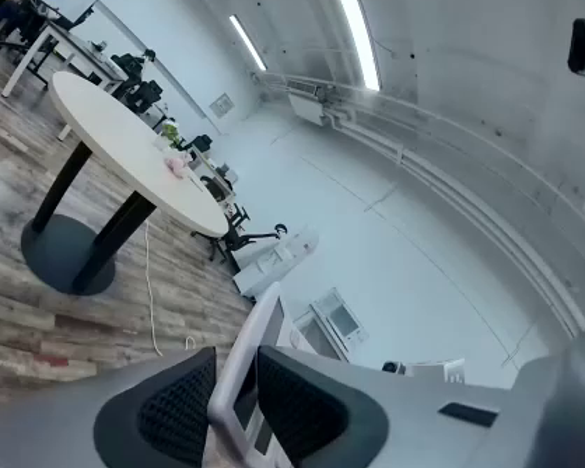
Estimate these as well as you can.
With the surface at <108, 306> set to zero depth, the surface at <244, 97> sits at 4.6 meters.
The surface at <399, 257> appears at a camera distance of 2.8 meters.
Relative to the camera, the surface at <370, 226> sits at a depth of 3.1 meters.
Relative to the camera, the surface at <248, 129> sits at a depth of 5.4 meters.
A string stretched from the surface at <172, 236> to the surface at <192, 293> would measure 0.8 meters.
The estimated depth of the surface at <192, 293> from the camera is 1.7 meters.
